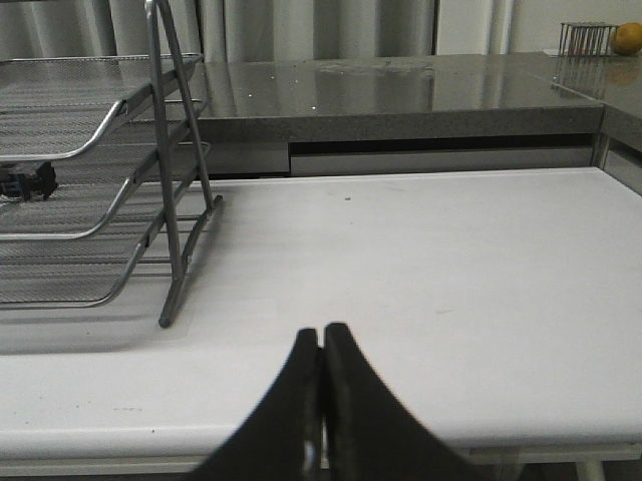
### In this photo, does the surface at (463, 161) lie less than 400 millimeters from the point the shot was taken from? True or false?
False

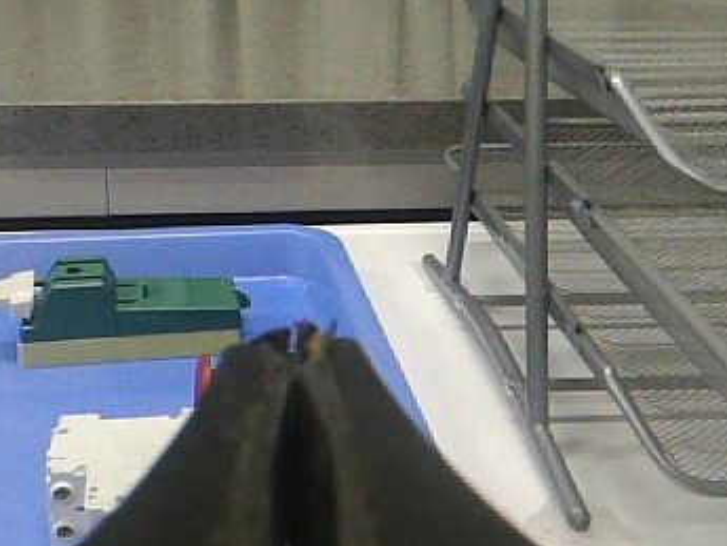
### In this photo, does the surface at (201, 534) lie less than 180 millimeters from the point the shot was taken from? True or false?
True

